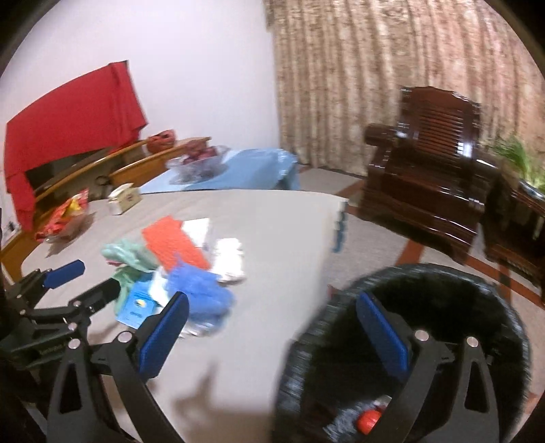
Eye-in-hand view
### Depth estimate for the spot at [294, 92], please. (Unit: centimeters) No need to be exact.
206 cm

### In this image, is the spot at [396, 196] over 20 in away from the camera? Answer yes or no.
Yes

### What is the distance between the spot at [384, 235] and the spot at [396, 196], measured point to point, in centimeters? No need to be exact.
25 cm

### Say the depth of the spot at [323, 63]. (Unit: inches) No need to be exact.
63 in

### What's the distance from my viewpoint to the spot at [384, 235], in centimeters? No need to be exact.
114 cm

